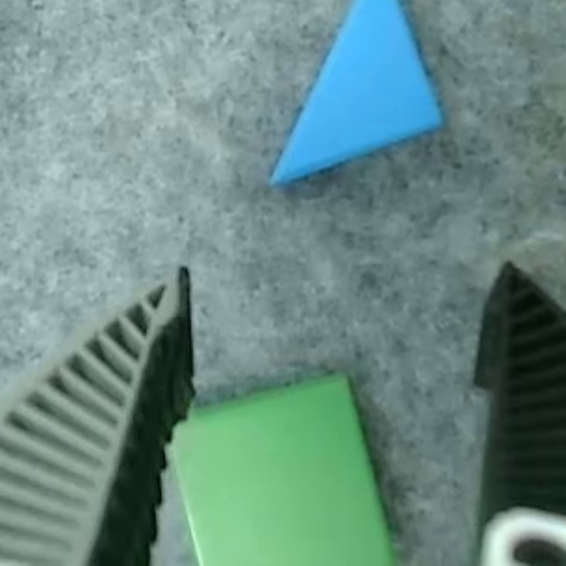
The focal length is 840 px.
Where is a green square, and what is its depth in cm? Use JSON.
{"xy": [279, 487], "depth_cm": 15.3}
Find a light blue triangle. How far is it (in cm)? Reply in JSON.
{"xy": [360, 90], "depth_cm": 15.3}
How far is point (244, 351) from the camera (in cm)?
16.1
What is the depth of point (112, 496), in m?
0.08
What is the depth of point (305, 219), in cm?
16.1
